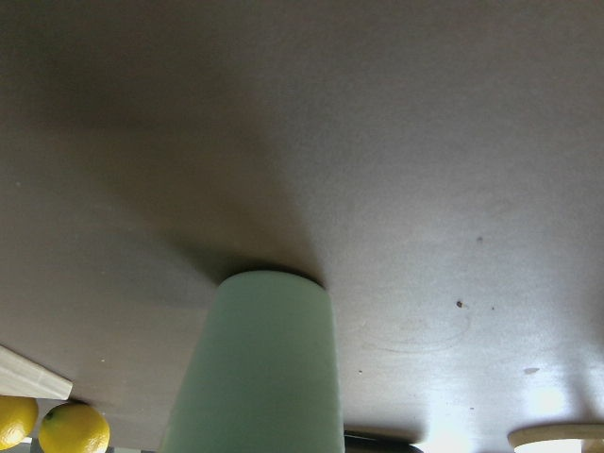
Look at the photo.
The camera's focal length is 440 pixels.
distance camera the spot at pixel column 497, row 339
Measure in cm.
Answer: About 23.8 centimeters.
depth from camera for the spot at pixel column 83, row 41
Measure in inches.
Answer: It's roughly 4.2 inches from the lens.
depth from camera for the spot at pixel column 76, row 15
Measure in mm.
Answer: Close to 102 millimeters.
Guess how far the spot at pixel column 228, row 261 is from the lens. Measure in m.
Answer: 0.194 meters, roughly.
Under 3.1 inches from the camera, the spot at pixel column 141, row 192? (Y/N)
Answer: N.
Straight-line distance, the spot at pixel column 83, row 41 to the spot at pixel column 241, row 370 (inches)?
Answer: That's roughly 4.6 inches.
